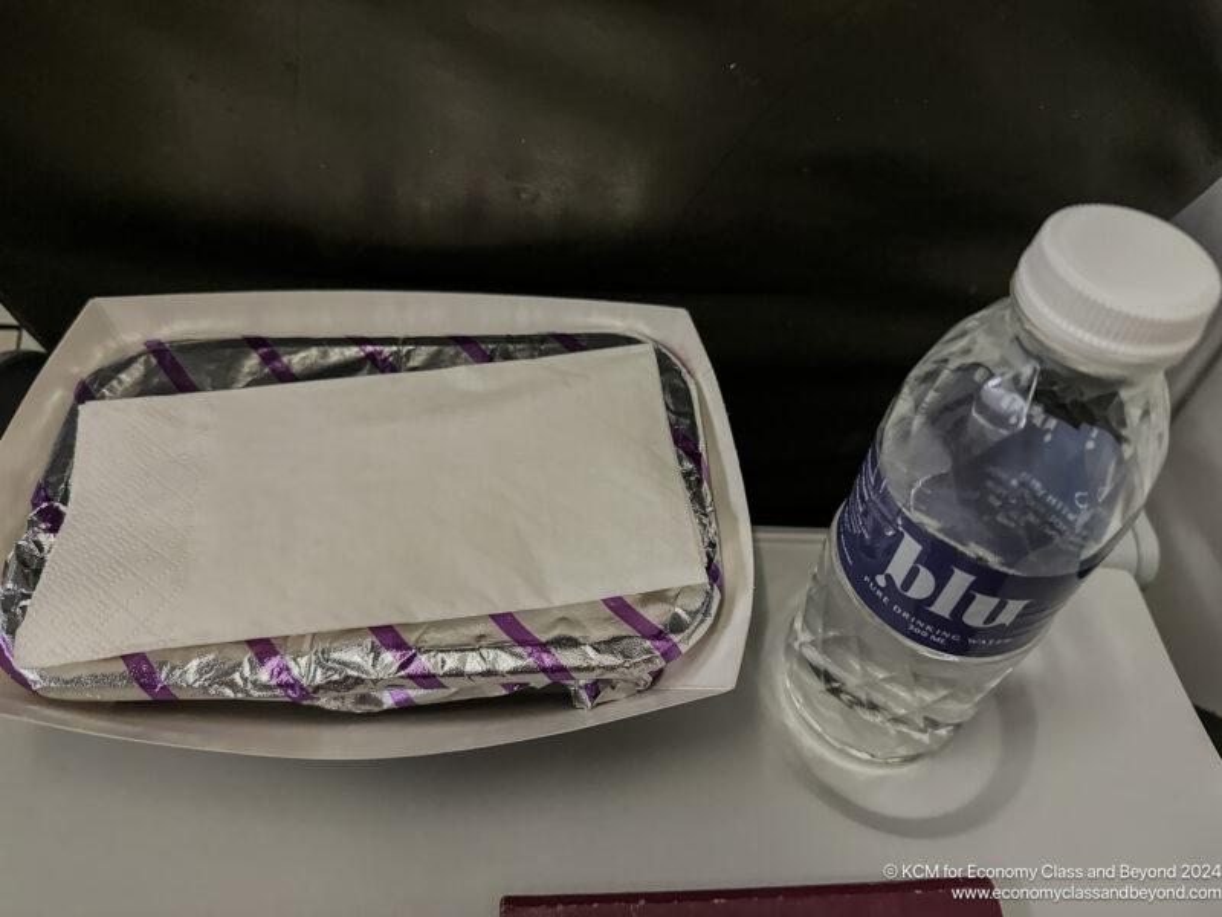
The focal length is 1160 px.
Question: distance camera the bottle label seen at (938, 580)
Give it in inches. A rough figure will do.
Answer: 10in, roughly.

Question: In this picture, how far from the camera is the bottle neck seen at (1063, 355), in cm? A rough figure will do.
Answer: Somewhere near 22cm.

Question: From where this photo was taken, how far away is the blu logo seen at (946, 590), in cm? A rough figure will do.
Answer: Around 24cm.

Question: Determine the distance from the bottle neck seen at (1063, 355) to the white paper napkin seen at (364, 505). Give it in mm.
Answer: approx 171mm

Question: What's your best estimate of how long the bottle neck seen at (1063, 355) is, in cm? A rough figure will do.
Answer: Around 3cm, longest side.

